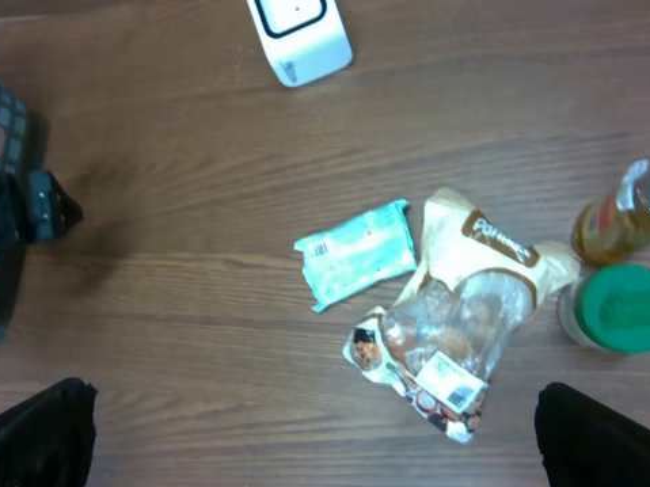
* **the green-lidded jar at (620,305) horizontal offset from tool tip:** Right 8.4 inches
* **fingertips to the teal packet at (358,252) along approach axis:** 12.8 inches
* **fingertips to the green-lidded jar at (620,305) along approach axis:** 7.9 inches
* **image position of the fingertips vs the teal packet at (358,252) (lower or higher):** Lower
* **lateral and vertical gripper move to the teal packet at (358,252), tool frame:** Right 1.2 inches, then down 4.8 inches
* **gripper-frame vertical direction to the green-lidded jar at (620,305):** Down
